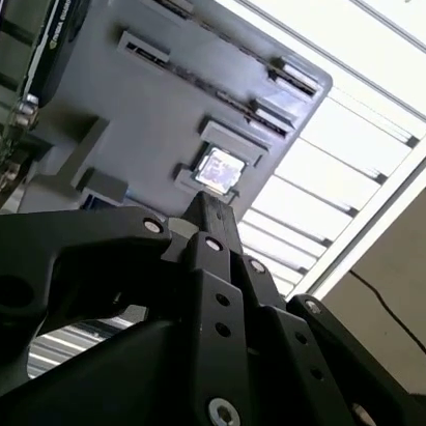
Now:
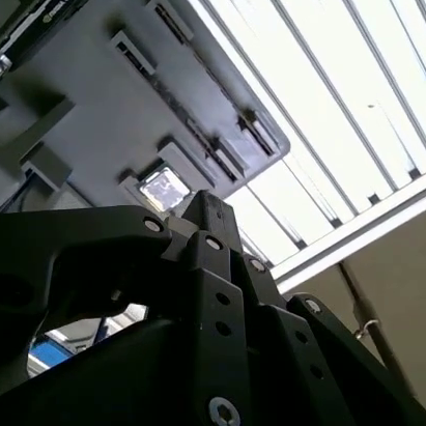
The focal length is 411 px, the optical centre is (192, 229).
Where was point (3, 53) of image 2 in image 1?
[28, 92]
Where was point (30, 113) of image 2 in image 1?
[72, 143]
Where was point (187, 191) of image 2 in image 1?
[241, 164]
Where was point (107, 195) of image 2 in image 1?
[166, 196]
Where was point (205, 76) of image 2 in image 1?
[220, 42]
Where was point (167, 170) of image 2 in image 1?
[215, 150]
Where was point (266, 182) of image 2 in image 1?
[321, 126]
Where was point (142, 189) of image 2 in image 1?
[198, 177]
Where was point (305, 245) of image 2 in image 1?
[385, 177]
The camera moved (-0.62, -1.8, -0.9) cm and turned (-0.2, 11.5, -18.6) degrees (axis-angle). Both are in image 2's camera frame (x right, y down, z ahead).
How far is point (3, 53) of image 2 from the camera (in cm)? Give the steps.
Match in image 1: (28, 92)
Lens distortion: small
With the camera's turn undone = (28, 92) rotated by (0.2, -11.5, 18.6) degrees = (-15, 13)
Parallax in y = 13 - 53 = -40 px
Pixels from centre = 13 - 229 = -216 px
Depth = (focal length * move down - pixels from centre * move ahead) / parallax = (411 * (-1.8) - (-216) * (-0.9)) / (-40) = (-739.8 - 194.4) / (-40) = -934.2 / (-40) = 23.4 cm
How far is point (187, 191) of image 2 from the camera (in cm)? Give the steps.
Match in image 1: (241, 164)
Lens distortion: small
With the camera's turn undone = (241, 164) rotated by (0.2, -11.5, 18.6) degrees = (178, 169)
Parallax in y = 169 - 191 = -22 px
Pixels from centre = 169 - 229 = -60 px
Depth = (focal length * move down - pixels from centre * move ahead) / parallax = (411 * (-1.8) - (-60) * (-0.9)) / (-22) = (-739.8 - 54) / (-22) = -793.8 / (-22) = 36.1 cm
